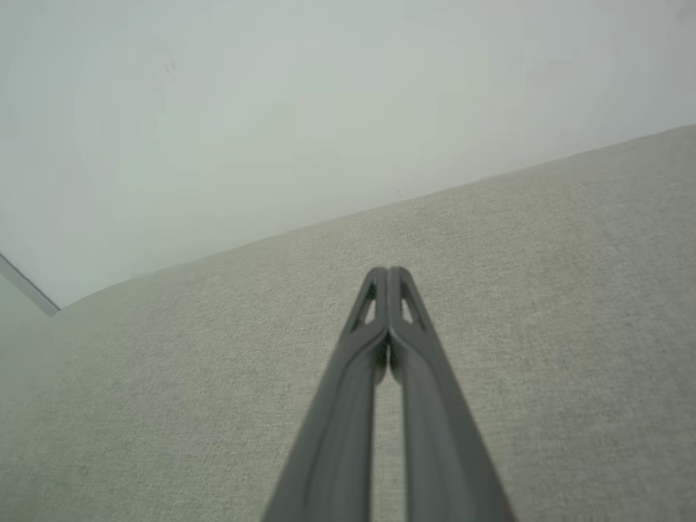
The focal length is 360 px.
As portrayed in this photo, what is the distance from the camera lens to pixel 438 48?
1.548ft

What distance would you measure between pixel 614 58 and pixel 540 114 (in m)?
0.112

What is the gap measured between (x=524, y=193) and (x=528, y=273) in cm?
12.8

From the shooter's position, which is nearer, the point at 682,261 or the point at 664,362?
the point at 664,362

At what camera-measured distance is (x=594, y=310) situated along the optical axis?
0.196 metres

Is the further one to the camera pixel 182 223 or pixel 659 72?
pixel 182 223

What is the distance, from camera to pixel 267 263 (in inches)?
16.89

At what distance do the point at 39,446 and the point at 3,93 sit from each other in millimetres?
663

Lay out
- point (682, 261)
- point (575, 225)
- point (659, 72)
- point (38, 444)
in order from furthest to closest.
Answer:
1. point (659, 72)
2. point (38, 444)
3. point (575, 225)
4. point (682, 261)

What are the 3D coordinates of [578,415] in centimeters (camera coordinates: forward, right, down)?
(15.8, 11.1, 7.5)

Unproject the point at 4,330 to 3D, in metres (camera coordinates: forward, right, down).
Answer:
(0.890, -0.816, 0.167)

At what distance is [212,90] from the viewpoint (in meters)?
0.574

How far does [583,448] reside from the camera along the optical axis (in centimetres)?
14.8

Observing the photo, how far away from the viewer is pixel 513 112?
1.626 ft

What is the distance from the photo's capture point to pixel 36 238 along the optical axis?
0.858 metres

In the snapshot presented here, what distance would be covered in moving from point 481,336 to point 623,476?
98mm

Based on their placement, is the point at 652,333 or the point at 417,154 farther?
the point at 417,154

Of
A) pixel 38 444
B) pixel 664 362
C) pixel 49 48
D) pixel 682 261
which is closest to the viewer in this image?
pixel 664 362

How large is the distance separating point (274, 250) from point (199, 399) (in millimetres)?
220

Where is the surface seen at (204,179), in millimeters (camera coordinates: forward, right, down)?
(669, -260, -150)

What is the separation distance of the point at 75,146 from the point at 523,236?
2.587 feet

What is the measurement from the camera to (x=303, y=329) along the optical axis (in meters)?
0.294

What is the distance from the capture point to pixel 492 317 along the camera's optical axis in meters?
0.222
